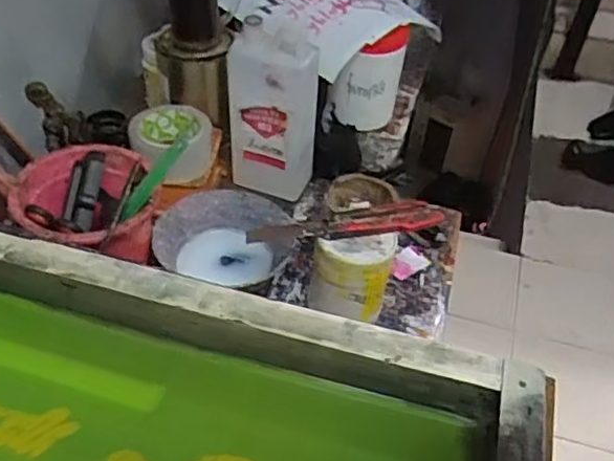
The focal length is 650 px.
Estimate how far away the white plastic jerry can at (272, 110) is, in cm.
81.5
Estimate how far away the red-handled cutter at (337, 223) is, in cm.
66.1
